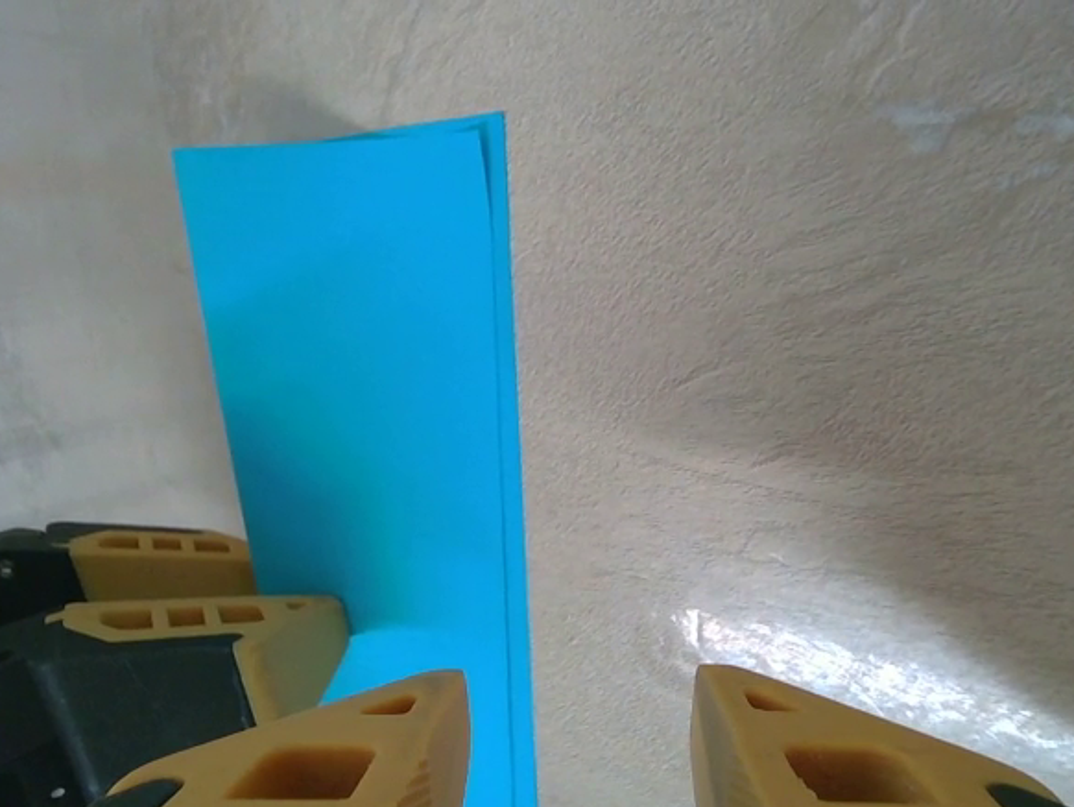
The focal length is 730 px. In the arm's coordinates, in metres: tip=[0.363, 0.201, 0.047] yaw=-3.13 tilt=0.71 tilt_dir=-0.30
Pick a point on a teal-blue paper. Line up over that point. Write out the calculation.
Teal-blue paper: pixel (353, 257)
Spot straight below the gripper: (721, 599)
Gap right in the image ≈ -0.085 m
Gap up in the image ≈ 0.055 m
Image right, in the arm's axes = (cos(yaw), sin(yaw)) = (cos(-3.13), sin(-3.13)) = (-1.000, -0.012)
Image up, in the arm's axes = (-sin(yaw), cos(yaw)) = (0.012, -1.000)
Move = gap right × image right + gap up × image up = -0.085 × (-1.000, -0.012) + 0.055 × (0.012, -1.000) = (0.086, -0.054) m
Goal = tip + move = (0.363, 0.201) + (0.086, -0.054) = (0.449, 0.147) m
Distance to move = √(0.086² + (-0.054)²) = 0.102 m
Lined up already (within 0.02 m)? 0.102 ≥ 0.02, so no
